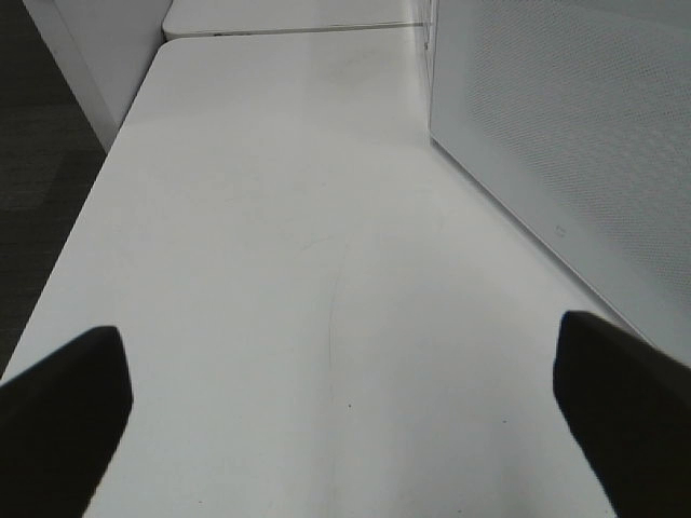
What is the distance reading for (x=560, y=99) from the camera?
1.203 feet

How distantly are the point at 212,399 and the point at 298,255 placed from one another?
142 millimetres

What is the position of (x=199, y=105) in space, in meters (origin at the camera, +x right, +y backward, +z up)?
(-0.170, -0.628, 0.153)

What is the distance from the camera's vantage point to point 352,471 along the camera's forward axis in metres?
0.348

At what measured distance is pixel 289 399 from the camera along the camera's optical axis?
38.3cm

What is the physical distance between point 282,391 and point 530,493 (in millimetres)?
175

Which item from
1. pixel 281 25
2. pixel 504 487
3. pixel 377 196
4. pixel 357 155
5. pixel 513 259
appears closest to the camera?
pixel 504 487

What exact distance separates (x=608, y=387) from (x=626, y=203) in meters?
0.287

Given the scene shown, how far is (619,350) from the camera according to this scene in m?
0.099

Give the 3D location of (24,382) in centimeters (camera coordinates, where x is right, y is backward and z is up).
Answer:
(-5.5, -9.2, -2.5)

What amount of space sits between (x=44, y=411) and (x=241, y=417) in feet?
0.997

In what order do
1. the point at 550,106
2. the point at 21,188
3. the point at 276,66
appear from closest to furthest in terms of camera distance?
the point at 550,106
the point at 276,66
the point at 21,188

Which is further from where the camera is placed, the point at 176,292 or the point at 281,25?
the point at 281,25

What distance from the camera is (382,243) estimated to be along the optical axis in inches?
18.54

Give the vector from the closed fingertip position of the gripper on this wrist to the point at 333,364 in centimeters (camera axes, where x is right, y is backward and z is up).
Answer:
(-0.8, -27.7, -6.5)

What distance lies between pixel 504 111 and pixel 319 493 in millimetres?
311

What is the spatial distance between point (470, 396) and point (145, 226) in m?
0.329

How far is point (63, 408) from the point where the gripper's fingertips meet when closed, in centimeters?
5.6

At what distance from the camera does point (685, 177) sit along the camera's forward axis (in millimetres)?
304

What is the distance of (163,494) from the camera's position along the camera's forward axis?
0.347 m

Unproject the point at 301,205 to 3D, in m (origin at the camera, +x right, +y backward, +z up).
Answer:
(-0.040, -0.509, 0.028)

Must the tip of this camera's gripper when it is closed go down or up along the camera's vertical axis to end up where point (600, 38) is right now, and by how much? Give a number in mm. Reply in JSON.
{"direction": "up", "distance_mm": 148}

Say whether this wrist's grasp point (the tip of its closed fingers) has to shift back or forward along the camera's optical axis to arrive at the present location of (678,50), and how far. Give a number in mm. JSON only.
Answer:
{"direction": "forward", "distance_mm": 157}

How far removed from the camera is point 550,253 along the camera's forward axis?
452 mm

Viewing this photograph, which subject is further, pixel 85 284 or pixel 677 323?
pixel 85 284

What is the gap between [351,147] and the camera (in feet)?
1.834

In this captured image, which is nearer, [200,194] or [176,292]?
[176,292]
